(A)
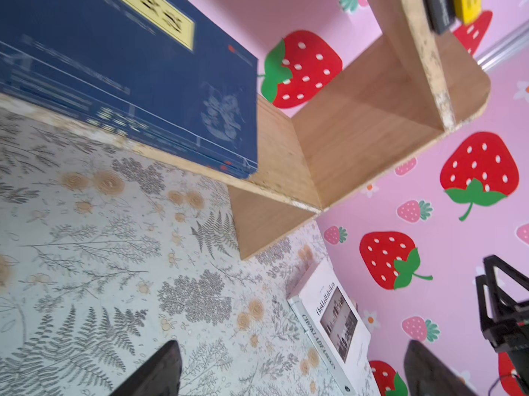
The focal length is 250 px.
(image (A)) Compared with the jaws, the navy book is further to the left in the image.
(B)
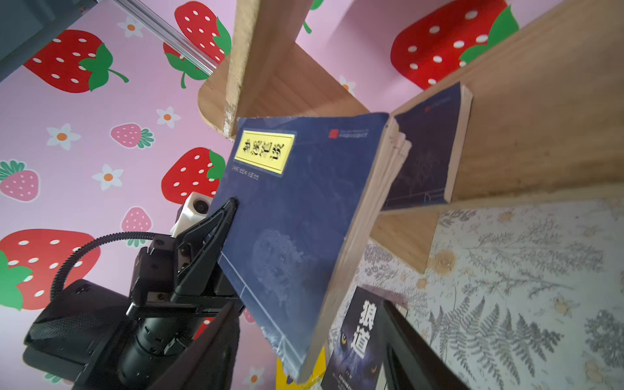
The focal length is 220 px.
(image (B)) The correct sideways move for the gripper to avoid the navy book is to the left.
